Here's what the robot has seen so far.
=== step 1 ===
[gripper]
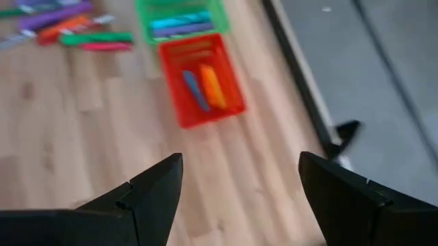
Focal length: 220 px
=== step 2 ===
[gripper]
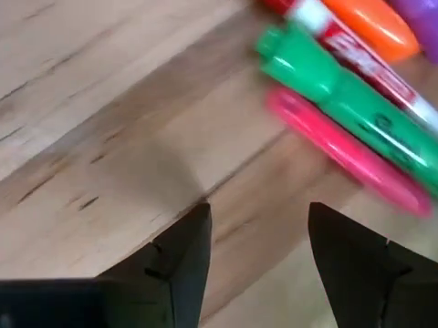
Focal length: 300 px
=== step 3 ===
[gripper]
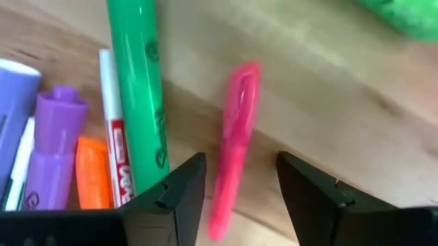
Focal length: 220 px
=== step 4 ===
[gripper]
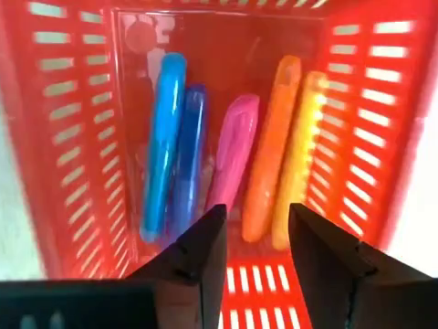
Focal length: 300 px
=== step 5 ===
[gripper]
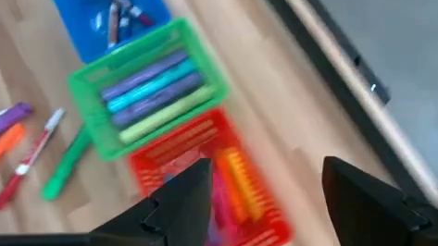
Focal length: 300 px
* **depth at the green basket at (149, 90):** 37.2 cm.
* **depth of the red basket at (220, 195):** 34.1 cm.
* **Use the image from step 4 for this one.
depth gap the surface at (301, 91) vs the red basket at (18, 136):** 4.3 cm.
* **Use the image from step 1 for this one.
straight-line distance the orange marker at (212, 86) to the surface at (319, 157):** 32.9 cm.
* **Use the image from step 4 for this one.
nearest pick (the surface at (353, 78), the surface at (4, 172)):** The surface at (353, 78).
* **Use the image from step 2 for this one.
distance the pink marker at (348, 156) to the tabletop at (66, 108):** 9.7 cm.
